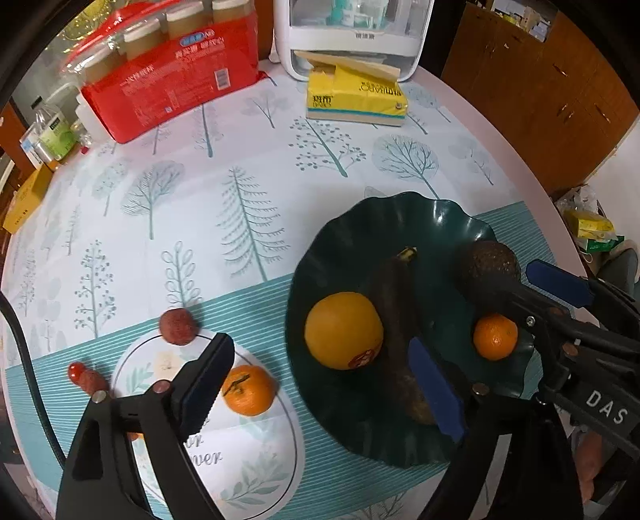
Measured from the camera, the tablecloth at (240, 192) is 24 cm away.
Of the loose mandarin at (248, 390) and the dark green scalloped plate at (400, 224), the shallower in depth is the loose mandarin.
Comparing point (360, 176) with the big orange at (343, 330), the nearer to the camera is the big orange at (343, 330).
The wrinkled red lychee-like fruit at (178, 326) lies at a distance from the loose mandarin at (248, 390) of about 7 cm.
The straight-line distance between the big orange at (343, 330) and the dark green scalloped plate at (400, 224) is 12 cm.
Of the wrinkled red lychee-like fruit at (178, 326) and point (234, 285), the camera is farther from point (234, 285).
Between point (373, 267) and point (162, 190), the one that comes first in depth is point (373, 267).
For point (434, 326) versus point (450, 153), the deeper object is point (450, 153).
